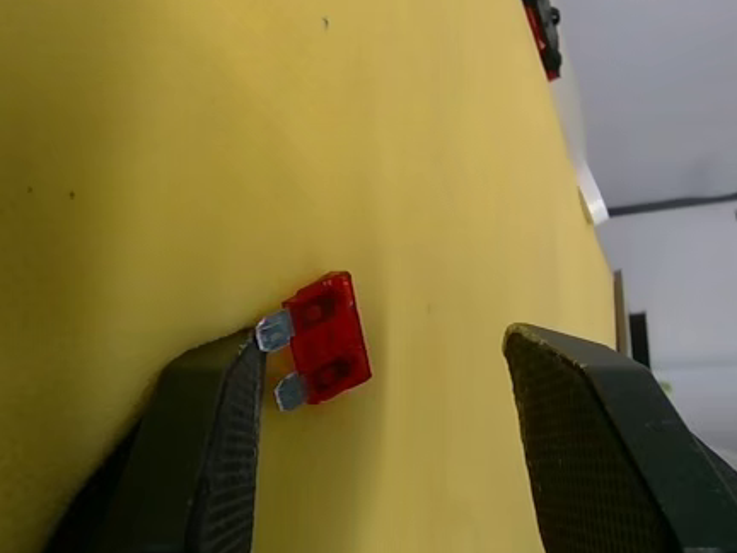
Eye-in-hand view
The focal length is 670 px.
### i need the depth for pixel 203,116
about 9.2 cm

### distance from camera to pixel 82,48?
about 7.3 cm

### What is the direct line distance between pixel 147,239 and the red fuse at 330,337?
about 3.1 cm

